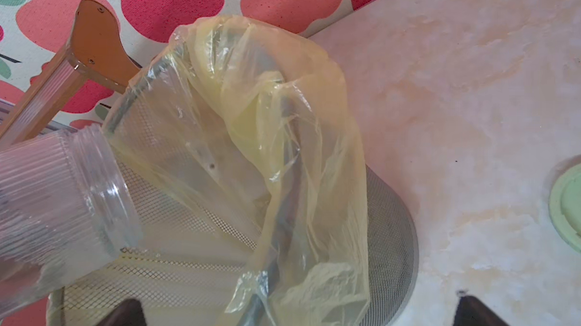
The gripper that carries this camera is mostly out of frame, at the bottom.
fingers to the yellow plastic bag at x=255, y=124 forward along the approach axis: 106 mm
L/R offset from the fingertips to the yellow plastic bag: 24 mm left
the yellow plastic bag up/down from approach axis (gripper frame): 10 mm up
